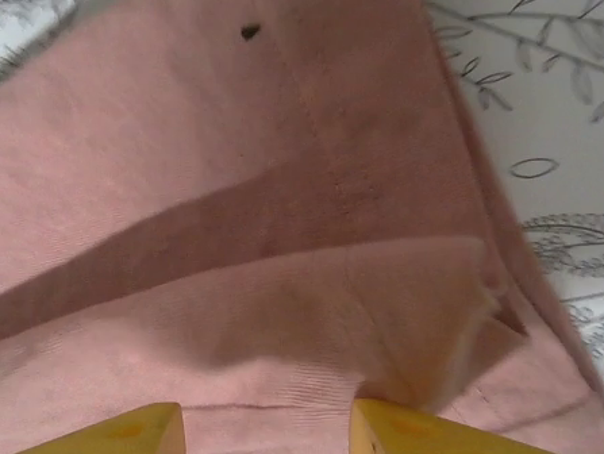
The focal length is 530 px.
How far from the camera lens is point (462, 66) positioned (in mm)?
102

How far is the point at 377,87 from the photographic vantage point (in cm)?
9.6

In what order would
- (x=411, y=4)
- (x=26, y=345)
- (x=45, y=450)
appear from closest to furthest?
(x=45, y=450)
(x=411, y=4)
(x=26, y=345)

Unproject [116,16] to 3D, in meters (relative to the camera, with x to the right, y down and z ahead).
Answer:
(-0.039, -0.044, 0.107)

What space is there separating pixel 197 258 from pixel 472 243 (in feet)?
0.20

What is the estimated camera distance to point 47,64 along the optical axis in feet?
0.37

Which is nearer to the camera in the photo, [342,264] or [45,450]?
[45,450]

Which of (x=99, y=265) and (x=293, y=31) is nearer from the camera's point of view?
(x=293, y=31)

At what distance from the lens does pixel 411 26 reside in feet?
0.31

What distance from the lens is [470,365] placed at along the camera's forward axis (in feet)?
0.34

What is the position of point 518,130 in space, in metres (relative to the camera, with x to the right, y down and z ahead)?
(0.041, -0.018, 0.104)

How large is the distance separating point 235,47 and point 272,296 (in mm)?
50

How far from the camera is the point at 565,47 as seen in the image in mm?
98

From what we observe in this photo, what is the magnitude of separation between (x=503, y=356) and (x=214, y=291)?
0.06 m

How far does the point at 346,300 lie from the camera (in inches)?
4.05

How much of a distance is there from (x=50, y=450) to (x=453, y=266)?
0.236 feet

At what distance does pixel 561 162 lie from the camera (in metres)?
0.10

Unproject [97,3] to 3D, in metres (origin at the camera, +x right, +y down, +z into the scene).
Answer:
(-0.046, -0.050, 0.115)

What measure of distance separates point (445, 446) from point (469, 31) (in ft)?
0.24

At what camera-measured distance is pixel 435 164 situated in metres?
0.10

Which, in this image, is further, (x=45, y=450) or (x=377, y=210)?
(x=377, y=210)

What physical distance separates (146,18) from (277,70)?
30 millimetres

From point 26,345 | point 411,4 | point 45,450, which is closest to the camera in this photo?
point 45,450
